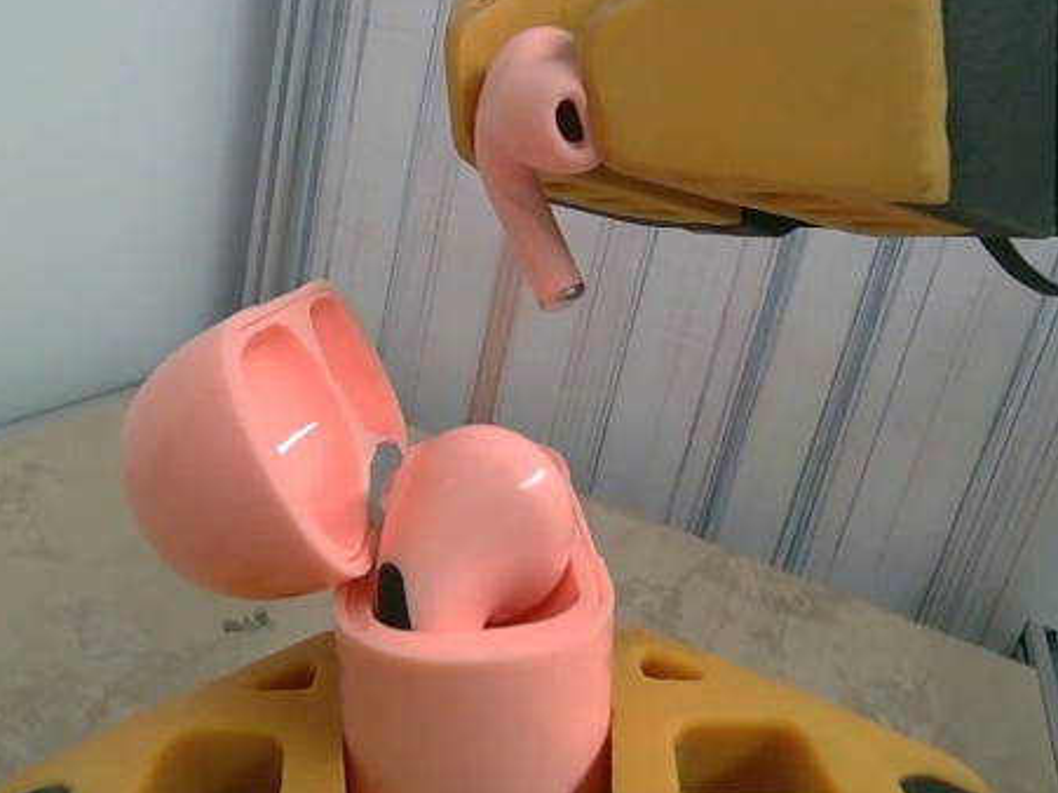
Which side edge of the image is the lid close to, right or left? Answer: left
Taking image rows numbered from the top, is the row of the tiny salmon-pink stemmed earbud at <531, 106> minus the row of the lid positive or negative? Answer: negative
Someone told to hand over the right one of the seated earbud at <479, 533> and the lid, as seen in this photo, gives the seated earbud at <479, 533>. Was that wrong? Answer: no
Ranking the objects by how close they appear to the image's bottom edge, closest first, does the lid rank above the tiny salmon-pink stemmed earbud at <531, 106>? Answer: yes
